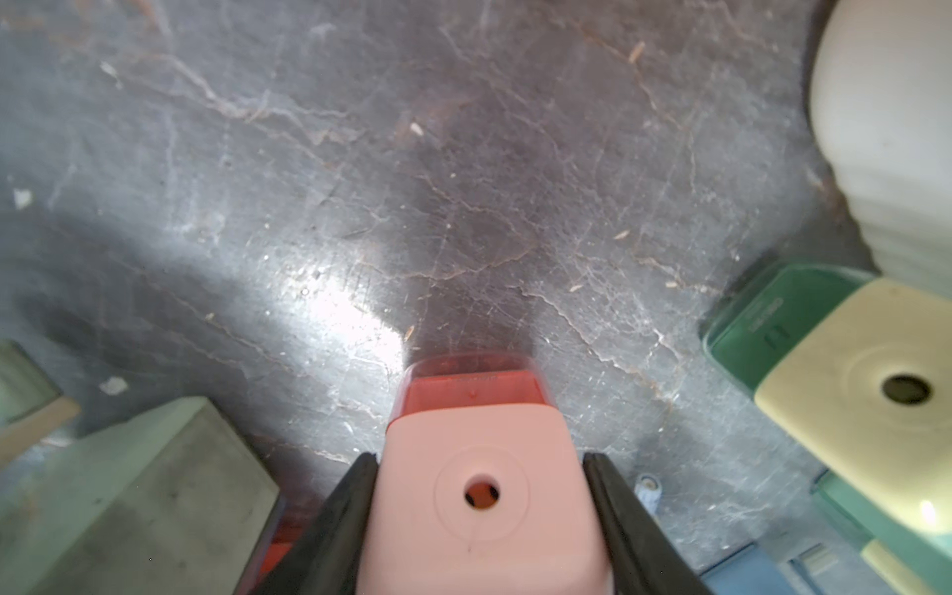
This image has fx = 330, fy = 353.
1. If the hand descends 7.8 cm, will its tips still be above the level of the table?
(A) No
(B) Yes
A
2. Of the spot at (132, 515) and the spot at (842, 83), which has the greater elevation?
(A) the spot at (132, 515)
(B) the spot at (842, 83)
A
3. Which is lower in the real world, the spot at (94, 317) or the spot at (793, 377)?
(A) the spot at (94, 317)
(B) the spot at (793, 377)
A
